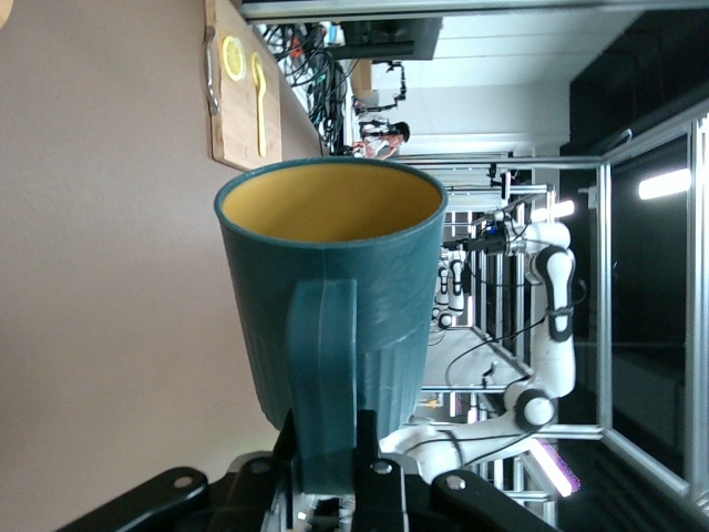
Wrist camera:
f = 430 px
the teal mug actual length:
5in.
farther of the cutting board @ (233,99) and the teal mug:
The cutting board.
